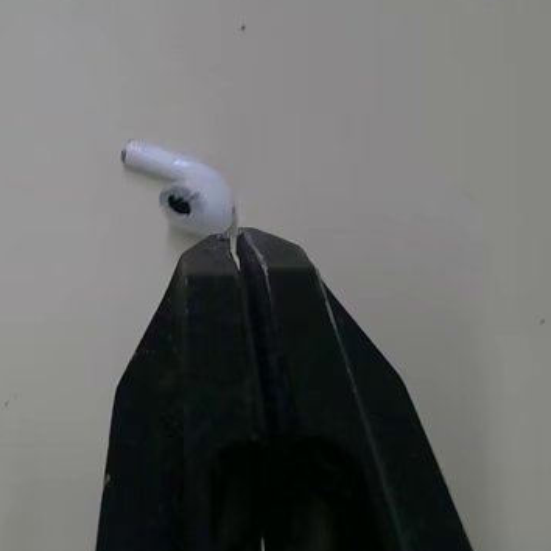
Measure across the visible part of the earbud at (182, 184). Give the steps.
Real size ≈ 2.7 cm
Edges: (150, 144), (223, 233)
Size in pixels = √((223 - 150)² + (233 - 144)²) = 115 px
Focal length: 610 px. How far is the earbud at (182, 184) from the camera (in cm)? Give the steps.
Distance = focal length × real size / size in pixels = 610 × 2.7 / 115 = 14.3 cm
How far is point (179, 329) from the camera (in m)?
0.069
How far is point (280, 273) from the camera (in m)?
0.074
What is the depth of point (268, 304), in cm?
6.9
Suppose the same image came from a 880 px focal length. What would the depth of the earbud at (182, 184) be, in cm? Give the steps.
Distance = focal length × real size / size in pixels = 880 × 2.7 / 115 = 20.7 cm
